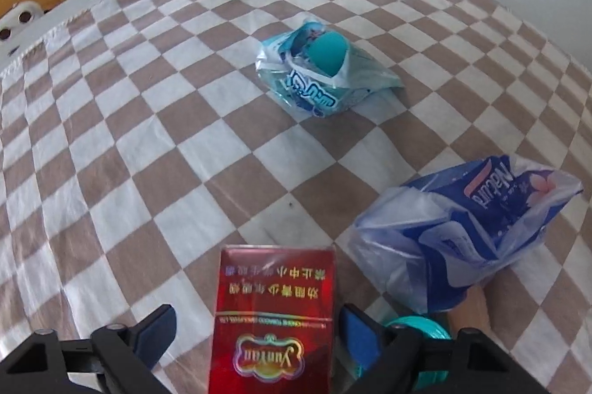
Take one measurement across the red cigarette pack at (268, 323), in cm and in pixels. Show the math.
Real size ~ 5.1 cm
Opposite edges: (215, 321), (333, 326)
Size in the image = sqrt((333 - 215)**2 + (326 - 321)**2) = 118 px
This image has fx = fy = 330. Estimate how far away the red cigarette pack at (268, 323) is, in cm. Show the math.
Depth = focal length * real size / size in the image = 330 * 5.1 / 118 = 14.3 cm
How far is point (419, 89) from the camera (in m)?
0.213
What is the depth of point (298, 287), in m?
0.140
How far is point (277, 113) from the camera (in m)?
0.214
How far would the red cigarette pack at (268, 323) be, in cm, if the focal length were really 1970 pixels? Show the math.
Depth = focal length * real size / size in the image = 1970 * 5.1 / 118 = 85.1 cm
